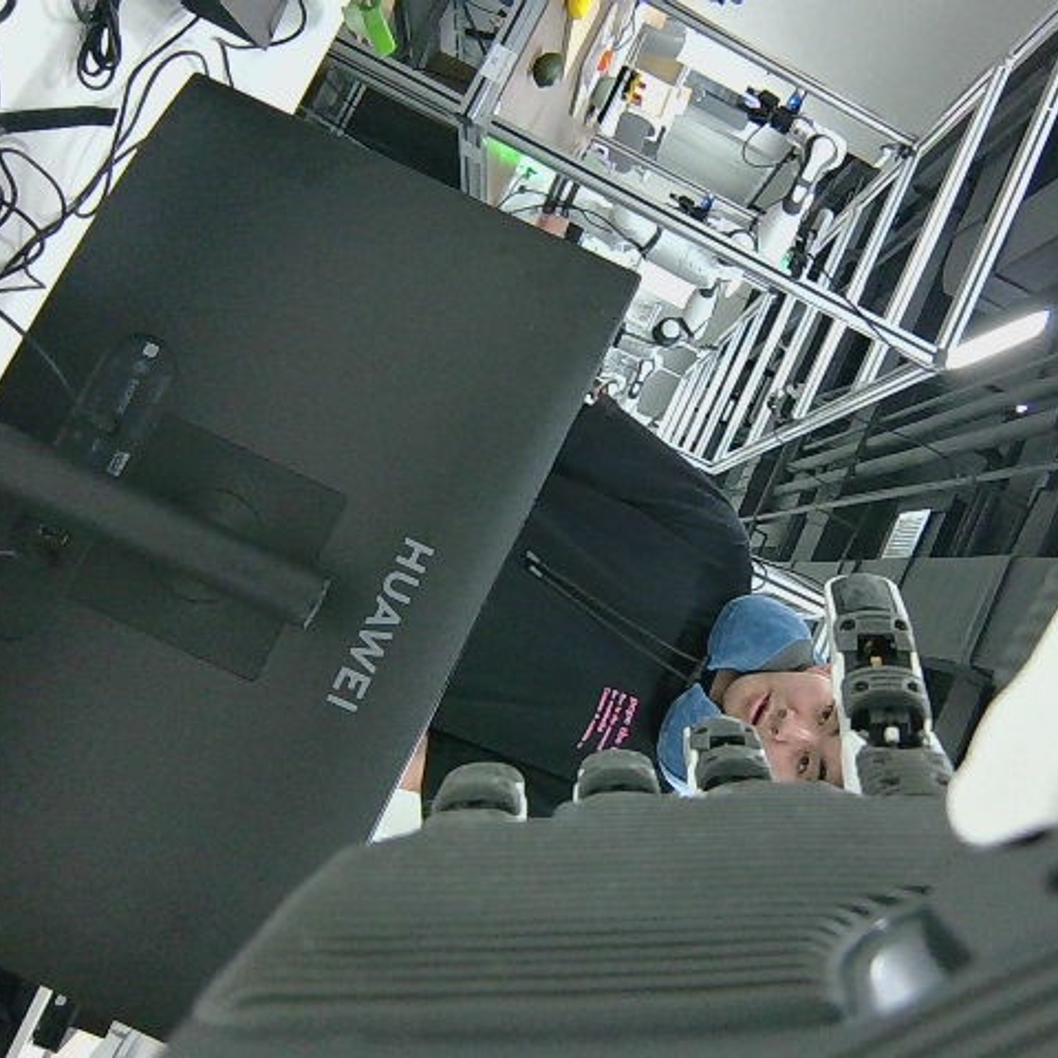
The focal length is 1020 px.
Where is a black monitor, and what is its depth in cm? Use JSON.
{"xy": [380, 347], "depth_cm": 62.6}
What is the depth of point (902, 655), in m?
0.223
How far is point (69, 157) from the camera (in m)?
0.760
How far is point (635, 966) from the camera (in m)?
0.086
